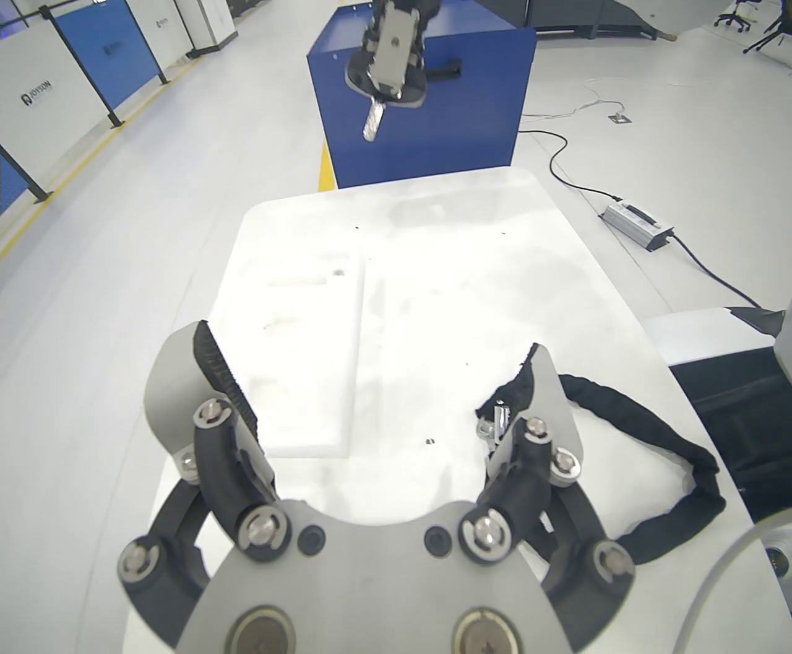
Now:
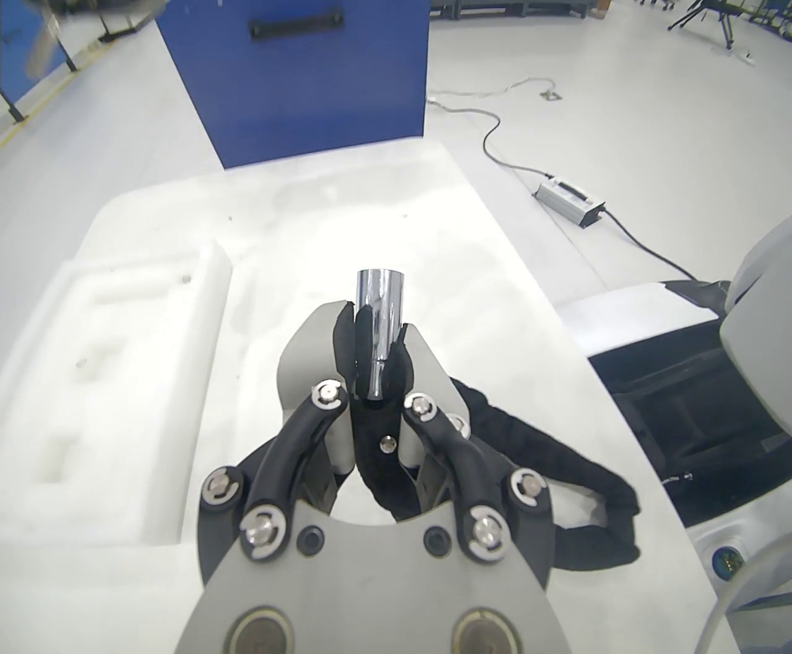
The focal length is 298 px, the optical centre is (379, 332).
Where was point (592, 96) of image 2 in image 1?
[662, 120]
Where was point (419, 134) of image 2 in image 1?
[508, 163]
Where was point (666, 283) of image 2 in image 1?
[731, 309]
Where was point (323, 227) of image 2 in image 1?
[434, 239]
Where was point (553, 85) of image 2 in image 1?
[622, 108]
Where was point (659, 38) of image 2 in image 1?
[732, 62]
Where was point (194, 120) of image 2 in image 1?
[276, 135]
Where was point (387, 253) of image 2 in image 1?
[487, 263]
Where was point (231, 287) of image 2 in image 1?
[365, 281]
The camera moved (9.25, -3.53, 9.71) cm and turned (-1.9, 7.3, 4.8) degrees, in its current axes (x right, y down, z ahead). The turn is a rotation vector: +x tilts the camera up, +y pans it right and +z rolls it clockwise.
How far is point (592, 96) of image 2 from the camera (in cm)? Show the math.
In image 1: (662, 120)
Lens distortion: too large to triangulate
Depth ≈ 190.4 cm
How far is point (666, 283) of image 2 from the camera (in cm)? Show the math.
In image 1: (731, 309)
Lens distortion: too large to triangulate
Depth ≈ 65.6 cm
